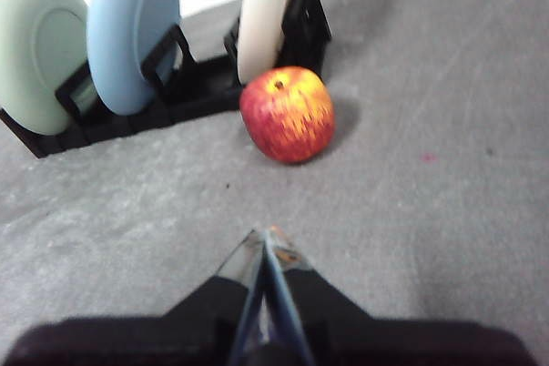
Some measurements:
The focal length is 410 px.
> Is the apple aligned with the gripper to within 0.04 meters, going by the line the gripper points along? True or false?
true
> Hey, if I want the gripper to line up with the plate at column 34, row 21, should it head down or up in the picture?
up
> which direction does the apple need to be dragged to reach the plate at column 34, row 21, right or left?
left
> To reach the apple, which is stationary, would the plate at column 34, row 21 move closer to the camera or farther from the camera?
closer
